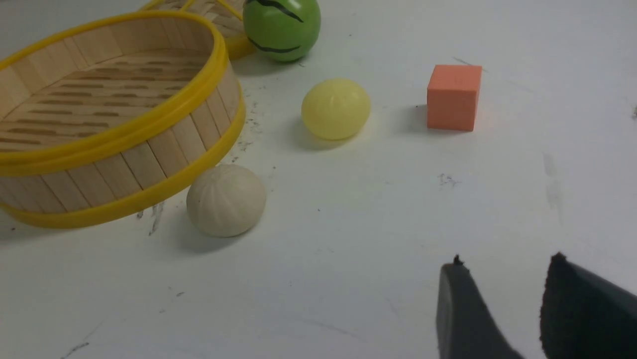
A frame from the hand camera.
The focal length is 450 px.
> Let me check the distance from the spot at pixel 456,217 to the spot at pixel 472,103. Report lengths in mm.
about 90 millimeters
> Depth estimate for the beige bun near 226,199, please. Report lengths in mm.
about 290 millimeters
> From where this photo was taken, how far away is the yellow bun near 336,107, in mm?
about 340 millimeters
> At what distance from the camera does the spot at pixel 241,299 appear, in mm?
about 273 millimeters
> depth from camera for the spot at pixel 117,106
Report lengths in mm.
about 397 millimeters
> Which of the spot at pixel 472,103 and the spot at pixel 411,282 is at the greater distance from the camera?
the spot at pixel 472,103
